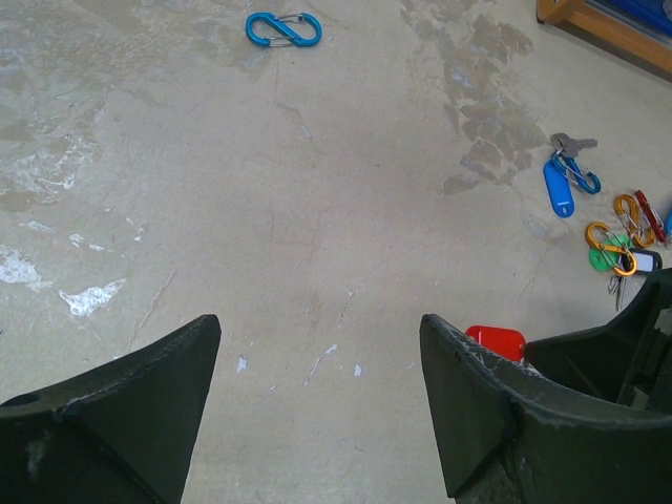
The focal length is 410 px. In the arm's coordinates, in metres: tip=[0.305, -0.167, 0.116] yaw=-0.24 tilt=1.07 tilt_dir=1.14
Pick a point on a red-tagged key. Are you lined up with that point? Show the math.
Red-tagged key: at (654, 221)
Spot straight below the gripper: (269, 330)
Offset right in the picture ~ 0.330 m
Offset up in the picture ~ 0.095 m
Picture right, in the arm's axes = (cos(yaw), sin(yaw)) = (cos(-0.24), sin(-0.24)) = (0.971, -0.238)
Picture up, in the arm's axes = (-sin(yaw), cos(yaw)) = (0.238, 0.971)
Move = offset right * picture right + offset up * picture up = 0.330 * (0.971, -0.238) + 0.095 * (0.238, 0.971) = (0.343, 0.014) m
New position = tip + move = (0.305, -0.167) + (0.343, 0.014) = (0.648, -0.153) m
Distance to move = sqrt(0.343**2 + 0.014**2) = 0.343 m
Lined up (within 0.02 m)? 0.343 >= 0.02, so no
